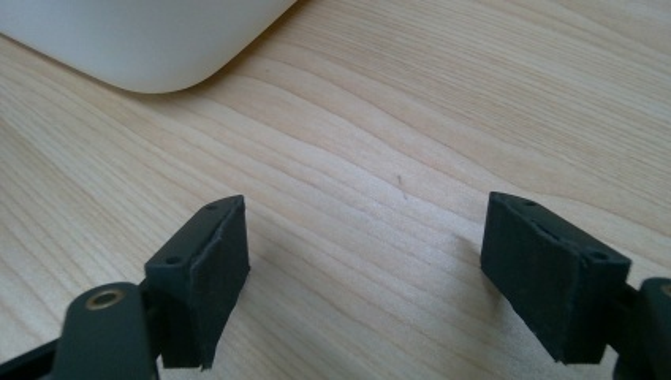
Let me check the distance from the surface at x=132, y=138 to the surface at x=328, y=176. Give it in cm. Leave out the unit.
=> 7.9
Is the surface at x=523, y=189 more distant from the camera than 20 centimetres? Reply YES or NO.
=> NO
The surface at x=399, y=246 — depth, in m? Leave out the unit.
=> 0.110
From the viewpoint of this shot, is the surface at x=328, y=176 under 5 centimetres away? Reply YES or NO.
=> NO
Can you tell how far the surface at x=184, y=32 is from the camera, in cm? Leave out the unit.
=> 12.2
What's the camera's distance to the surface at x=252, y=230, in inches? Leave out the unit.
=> 4.5
